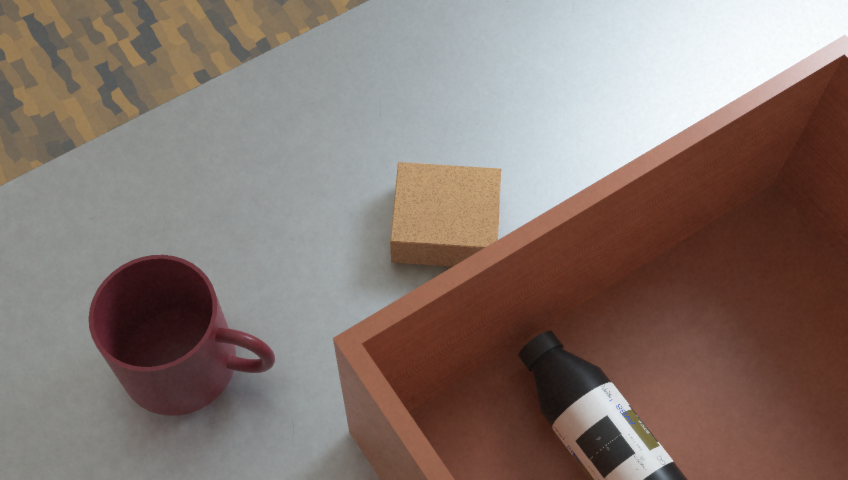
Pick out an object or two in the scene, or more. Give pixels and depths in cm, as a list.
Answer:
- bottle (593,416): 73.9 cm

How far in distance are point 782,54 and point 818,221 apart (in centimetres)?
17.0

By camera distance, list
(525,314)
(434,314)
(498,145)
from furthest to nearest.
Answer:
1. (498,145)
2. (525,314)
3. (434,314)

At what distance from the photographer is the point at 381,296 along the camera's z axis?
839 mm

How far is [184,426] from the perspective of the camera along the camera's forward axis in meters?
0.790

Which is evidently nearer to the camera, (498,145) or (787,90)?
(787,90)

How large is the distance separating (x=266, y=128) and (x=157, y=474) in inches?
11.56

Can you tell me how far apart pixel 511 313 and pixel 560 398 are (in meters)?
0.066

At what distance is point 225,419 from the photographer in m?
0.793

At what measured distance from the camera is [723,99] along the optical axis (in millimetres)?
925

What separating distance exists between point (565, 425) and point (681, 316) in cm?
14.3

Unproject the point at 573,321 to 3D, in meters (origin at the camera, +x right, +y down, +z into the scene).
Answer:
(0.111, 0.061, 0.827)

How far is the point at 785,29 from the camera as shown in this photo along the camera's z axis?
960mm

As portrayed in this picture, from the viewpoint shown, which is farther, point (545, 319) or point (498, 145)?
point (498, 145)

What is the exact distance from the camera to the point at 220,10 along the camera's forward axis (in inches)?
84.15

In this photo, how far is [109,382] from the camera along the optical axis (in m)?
0.806

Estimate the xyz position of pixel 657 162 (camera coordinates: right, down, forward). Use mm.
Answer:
(146, -48, 696)

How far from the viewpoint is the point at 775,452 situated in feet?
2.560
